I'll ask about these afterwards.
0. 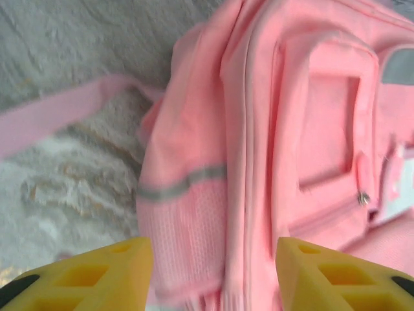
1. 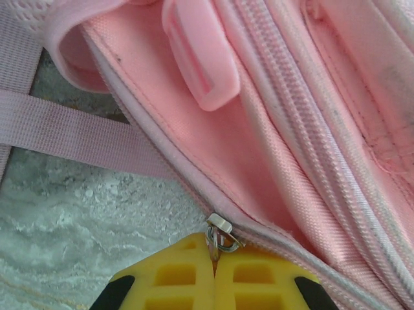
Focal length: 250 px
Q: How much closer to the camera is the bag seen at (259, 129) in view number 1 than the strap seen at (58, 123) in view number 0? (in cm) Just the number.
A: 10.6
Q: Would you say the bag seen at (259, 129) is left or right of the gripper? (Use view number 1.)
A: right
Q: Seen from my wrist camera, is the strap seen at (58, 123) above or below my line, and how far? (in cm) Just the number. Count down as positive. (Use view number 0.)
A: -1.3
